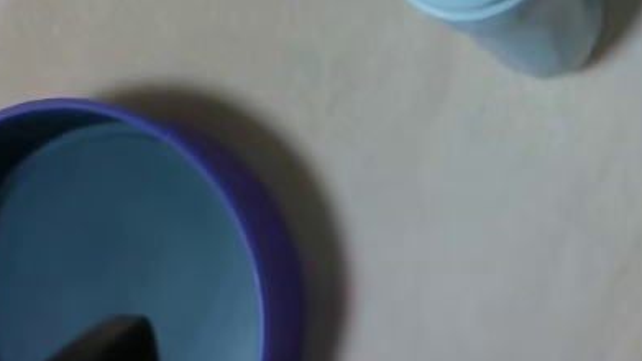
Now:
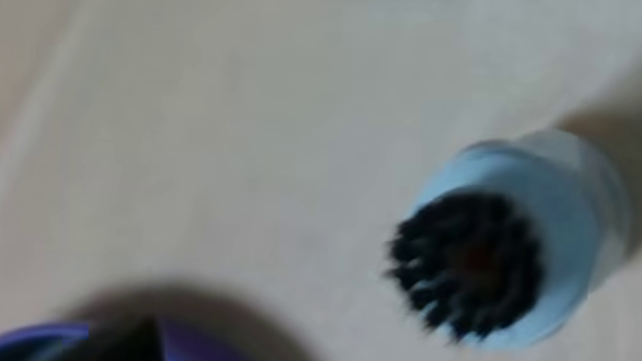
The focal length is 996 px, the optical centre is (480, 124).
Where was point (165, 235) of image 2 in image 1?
[162, 39]
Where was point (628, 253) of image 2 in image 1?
[597, 53]
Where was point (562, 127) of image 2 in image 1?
out of view
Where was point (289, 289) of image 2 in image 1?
[278, 90]
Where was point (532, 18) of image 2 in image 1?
out of view
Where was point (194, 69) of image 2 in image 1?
out of view
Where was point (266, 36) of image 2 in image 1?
out of view
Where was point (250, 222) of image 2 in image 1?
[244, 27]
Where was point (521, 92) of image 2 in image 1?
out of view
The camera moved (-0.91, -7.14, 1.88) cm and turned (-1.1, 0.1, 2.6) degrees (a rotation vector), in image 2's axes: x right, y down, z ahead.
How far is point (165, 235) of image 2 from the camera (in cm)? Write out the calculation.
Same point in image 1: (162, 39)
Lens distortion: small
With the camera's turn undone = (162, 39) rotated by (1.1, -0.1, -2.6) degrees = (156, 34)
Disparity in y = 34 - 235 = -201 px
Pixels from centre = 34 - 124 = -90 px
Depth = (focal length * move down - pixels from centre * move ahead) / disparity = (996 * (-7.14) - (-90) * 1.88) / (-201) = (-7111.44 - (-169.2)) / (-201) = -6942.24 / (-201) = 34.5 cm
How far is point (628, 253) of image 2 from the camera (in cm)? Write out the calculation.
Same point in image 1: (597, 53)
Lens distortion: small
With the camera's turn undone = (597, 53) rotated by (1.1, -0.1, -2.6) degrees = (592, 29)
Disparity in y = 29 - 253 = -224 px
Pixels from centre = 29 - 124 = -95 px
Depth = (focal length * move down - pixels from centre * move ahead) / disparity = (996 * (-7.14) - (-95) * 1.88) / (-224) = (-7111.44 - (-178.6)) / (-224) = -6932.84 / (-224) = 31.0 cm
